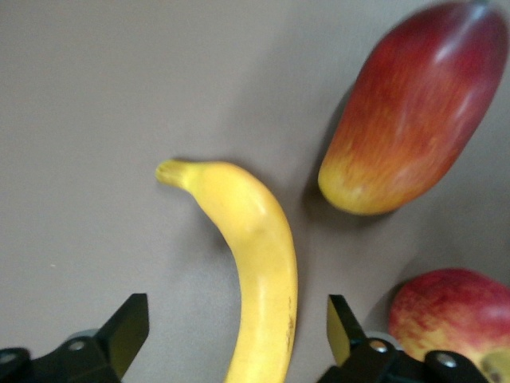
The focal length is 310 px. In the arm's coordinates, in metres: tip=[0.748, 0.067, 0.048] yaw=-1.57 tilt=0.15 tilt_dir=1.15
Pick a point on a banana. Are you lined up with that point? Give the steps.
Banana: at (259, 264)
Going straight down, the gripper lands at: (244, 299)
Offset right in the image ≈ 0.010 m
Offset up in the image ≈ 0.022 m
Image right, in the arm's axes = (cos(yaw), sin(yaw)) = (cos(-1.57), sin(-1.57)) = (0.001, -1.000)
Image up, in the arm's axes = (-sin(yaw), cos(yaw)) = (1.000, 0.001)
Move = offset right × image right + offset up × image up = 0.010 × (0.001, -1.000) + 0.022 × (1.000, 0.001) = (0.022, -0.010) m
New position = tip + move = (0.748, 0.067) + (0.022, -0.010) = (0.770, 0.057) m
Length of the move = √(0.022² + (-0.010)²) = 0.024 m
Lined up (within 0.02 m)? 0.024 ≥ 0.02, so no
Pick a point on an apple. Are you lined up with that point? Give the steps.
Apple: at (450, 315)
Going straight down, the gripper lands at: (244, 299)
Offset right in the image ≈ 0.103 m
Offset up in the image ≈ 0.004 m
Image right, in the arm's axes = (cos(yaw), sin(yaw)) = (cos(-1.57), sin(-1.57)) = (0.001, -1.000)
Image up, in the arm's axes = (-sin(yaw), cos(yaw)) = (1.000, 0.001)
Move = offset right × image right + offset up × image up = 0.103 × (0.001, -1.000) + 0.004 × (1.000, 0.001) = (0.004, -0.103) m
New position = tip + move = (0.748, 0.067) + (0.004, -0.103) = (0.752, -0.036) m
Length of the move = √(0.004² + (-0.103)²) = 0.103 m
Lined up (within 0.02 m)? 0.103 ≥ 0.02, so no
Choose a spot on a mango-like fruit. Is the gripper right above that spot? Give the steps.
Mango-like fruit: at (414, 112)
Going straight down, the gripper lands at: (244, 299)
Offset right in the image ≈ 0.086 m
Offset up in the image ≈ 0.099 m
Image right, in the arm's axes = (cos(yaw), sin(yaw)) = (cos(-1.57), sin(-1.57)) = (0.001, -1.000)
Image up, in the arm's axes = (-sin(yaw), cos(yaw)) = (1.000, 0.001)
Move = offset right × image right + offset up × image up = 0.086 × (0.001, -1.000) + 0.099 × (1.000, 0.001) = (0.099, -0.086) m
New position = tip + move = (0.748, 0.067) + (0.099, -0.086) = (0.847, -0.019) m
Length of the move = √(0.099² + (-0.086)²) = 0.131 m
Lined up (within 0.02 m)? 0.131 ≥ 0.02, so no
